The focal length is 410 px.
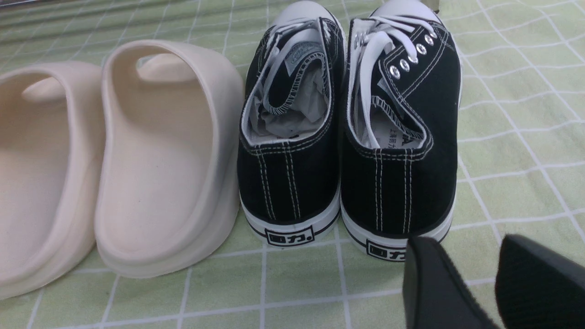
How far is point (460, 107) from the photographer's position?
1.154 feet

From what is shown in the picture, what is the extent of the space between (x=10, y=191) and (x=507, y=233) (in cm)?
36.2

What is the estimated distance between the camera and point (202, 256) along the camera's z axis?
0.873 ft

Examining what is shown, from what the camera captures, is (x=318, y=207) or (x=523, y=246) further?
(x=318, y=207)

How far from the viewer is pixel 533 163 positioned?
0.970 feet

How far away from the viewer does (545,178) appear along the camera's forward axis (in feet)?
0.934

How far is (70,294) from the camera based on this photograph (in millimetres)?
269

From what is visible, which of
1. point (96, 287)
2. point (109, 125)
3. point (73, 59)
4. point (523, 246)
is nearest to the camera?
point (523, 246)

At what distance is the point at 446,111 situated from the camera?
226mm

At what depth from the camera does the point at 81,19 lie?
2.016ft

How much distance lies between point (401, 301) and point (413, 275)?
151 mm

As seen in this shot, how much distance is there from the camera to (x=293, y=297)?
24.6 centimetres

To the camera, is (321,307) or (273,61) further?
(273,61)

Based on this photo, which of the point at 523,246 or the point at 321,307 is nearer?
the point at 523,246

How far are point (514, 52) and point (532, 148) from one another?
0.138 metres

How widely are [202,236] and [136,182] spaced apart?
81mm

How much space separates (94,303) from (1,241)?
0.301 feet

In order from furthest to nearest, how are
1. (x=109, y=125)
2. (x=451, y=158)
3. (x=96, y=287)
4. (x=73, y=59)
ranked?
(x=73, y=59) → (x=109, y=125) → (x=96, y=287) → (x=451, y=158)

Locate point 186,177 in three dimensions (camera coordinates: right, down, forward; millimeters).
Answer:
(-84, 4, 306)

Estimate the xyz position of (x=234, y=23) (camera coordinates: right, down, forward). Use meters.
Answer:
(-0.086, -0.190, 0.533)

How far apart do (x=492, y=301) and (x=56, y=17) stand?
2.295 feet

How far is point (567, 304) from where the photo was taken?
0.268 ft

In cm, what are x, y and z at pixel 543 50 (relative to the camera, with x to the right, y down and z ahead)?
(22.9, -11.6, 39.5)
